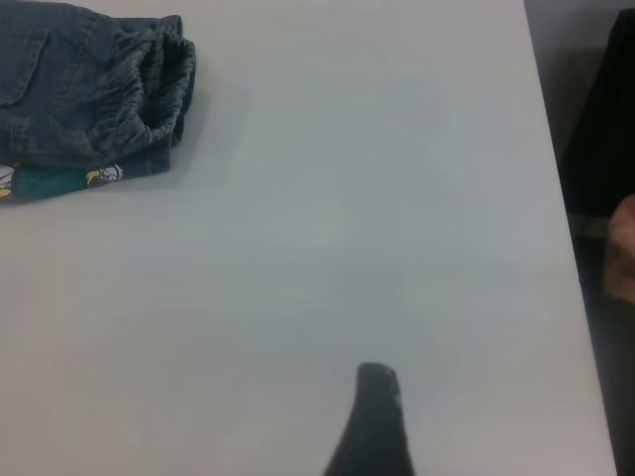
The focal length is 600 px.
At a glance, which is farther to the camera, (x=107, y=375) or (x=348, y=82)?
(x=348, y=82)

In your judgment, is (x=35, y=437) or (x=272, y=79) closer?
(x=35, y=437)

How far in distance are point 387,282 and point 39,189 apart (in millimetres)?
294

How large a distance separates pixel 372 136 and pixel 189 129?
167 millimetres

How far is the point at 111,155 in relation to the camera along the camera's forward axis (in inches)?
18.77

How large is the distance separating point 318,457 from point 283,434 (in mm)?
27

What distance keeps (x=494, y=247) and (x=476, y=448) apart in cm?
16.0

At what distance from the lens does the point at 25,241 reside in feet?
1.58

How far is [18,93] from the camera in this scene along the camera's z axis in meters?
0.55

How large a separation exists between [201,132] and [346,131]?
13.1cm

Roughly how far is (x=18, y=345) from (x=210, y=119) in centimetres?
25.3

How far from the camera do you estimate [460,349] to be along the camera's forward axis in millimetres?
427

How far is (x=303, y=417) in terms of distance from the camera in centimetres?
40.0

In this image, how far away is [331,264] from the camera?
0.47 m

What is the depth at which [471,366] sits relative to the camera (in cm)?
42.0

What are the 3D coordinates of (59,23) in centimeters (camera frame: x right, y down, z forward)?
(-24.0, -20.9, 57.8)

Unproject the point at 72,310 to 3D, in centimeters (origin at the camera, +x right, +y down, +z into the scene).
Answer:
(-17.5, 5.0, 44.6)

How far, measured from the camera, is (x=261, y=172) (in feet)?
1.71

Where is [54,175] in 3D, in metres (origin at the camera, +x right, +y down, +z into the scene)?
(-0.213, -0.057, 0.504)

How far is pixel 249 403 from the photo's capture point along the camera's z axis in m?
0.41
